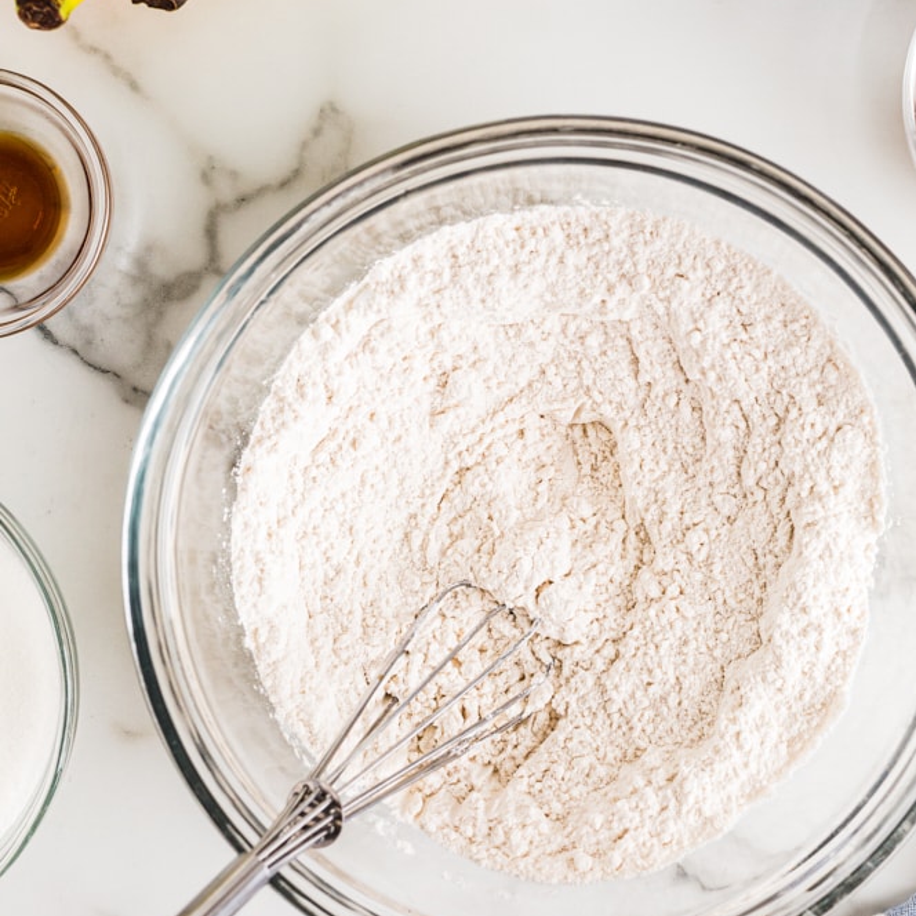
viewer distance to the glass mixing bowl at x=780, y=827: 50.9 cm
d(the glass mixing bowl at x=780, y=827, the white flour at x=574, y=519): 10.4 cm
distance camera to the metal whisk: 44.7 cm
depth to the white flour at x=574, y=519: 50.7 cm
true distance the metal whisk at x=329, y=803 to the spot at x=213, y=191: 17.8 cm
